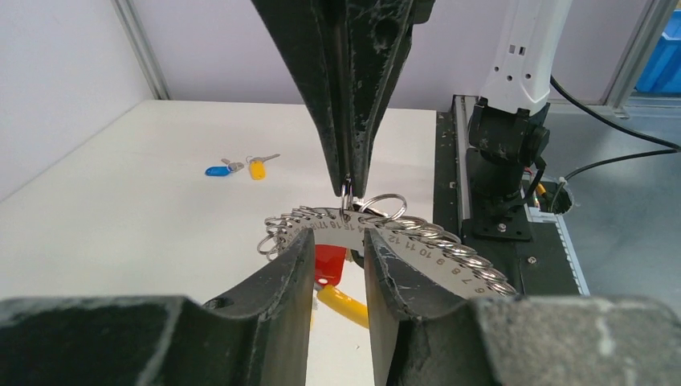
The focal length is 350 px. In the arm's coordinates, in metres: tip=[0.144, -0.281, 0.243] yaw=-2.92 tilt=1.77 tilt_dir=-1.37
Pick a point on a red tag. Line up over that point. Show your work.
Red tag: pixel (329, 260)
Where the gripper would land: (346, 303)
Error right in the image ~ -0.006 m
Error up in the image ~ 0.013 m
Image right, in the arm's axes = (cos(yaw), sin(yaw)) = (cos(-2.92), sin(-2.92)) = (-0.976, -0.220)
Image up, in the arm's axes = (-sin(yaw), cos(yaw)) = (0.220, -0.976)
Move = error right * image right + error up * image up = -0.006 * (-0.976, -0.220) + 0.013 * (0.220, -0.976) = (0.009, -0.011) m
Goal = tip + move = (0.144, -0.281) + (0.009, -0.011) = (0.153, -0.292) m
Distance to move = sqrt(0.009**2 + (-0.011)**2) = 0.014 m
Lined up already (within 0.02 m)? 0.014 < 0.02, so yes
